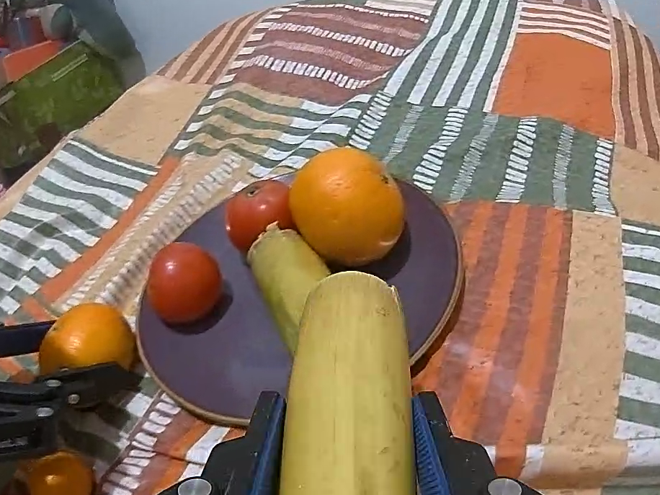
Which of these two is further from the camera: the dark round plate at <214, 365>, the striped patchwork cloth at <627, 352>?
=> The dark round plate is the farther one.
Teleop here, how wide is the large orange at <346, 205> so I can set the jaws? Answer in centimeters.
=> Around 5.8 centimeters, I'd say.
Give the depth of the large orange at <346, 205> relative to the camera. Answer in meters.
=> I'd say 0.226 meters.
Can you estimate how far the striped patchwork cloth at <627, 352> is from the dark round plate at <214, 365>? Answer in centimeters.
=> I get 21.5 centimeters.
